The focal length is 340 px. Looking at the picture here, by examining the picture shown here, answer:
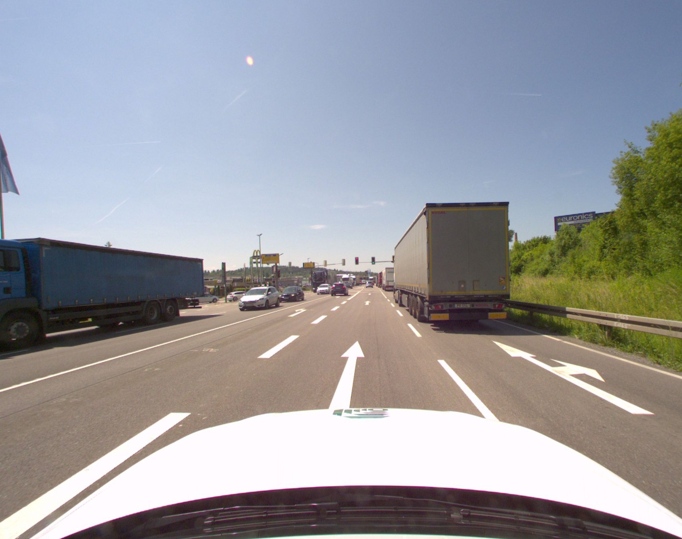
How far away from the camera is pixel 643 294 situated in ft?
41.1

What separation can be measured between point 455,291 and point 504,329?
198 cm

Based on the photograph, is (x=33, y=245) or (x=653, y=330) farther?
(x=33, y=245)

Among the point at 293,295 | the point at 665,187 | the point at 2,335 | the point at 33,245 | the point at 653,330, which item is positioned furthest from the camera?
the point at 293,295

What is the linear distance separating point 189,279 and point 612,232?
3105cm

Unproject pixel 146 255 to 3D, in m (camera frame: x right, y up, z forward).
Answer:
(-8.33, 0.57, 15.06)

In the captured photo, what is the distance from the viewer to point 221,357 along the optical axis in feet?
23.6

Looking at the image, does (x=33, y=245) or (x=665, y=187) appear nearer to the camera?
(x=33, y=245)

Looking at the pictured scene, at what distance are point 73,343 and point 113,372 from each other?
5732 millimetres

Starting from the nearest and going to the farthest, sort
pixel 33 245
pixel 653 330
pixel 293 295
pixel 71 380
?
pixel 71 380 < pixel 653 330 < pixel 33 245 < pixel 293 295

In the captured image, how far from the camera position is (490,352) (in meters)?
7.13

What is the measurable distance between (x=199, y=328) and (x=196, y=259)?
295 inches

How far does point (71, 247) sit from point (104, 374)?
778 centimetres

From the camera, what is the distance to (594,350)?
23.0 feet

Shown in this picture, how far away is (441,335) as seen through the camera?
975 centimetres

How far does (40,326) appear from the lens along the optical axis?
1031 cm

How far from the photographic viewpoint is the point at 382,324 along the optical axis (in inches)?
485

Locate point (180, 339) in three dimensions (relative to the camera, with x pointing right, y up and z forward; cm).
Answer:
(-451, -197, 972)

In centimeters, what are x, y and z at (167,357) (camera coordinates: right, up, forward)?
(-364, -183, 726)

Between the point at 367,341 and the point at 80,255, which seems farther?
the point at 80,255

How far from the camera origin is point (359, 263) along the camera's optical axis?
60.2m

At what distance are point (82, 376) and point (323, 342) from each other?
16.2 feet

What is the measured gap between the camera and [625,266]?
23102 millimetres
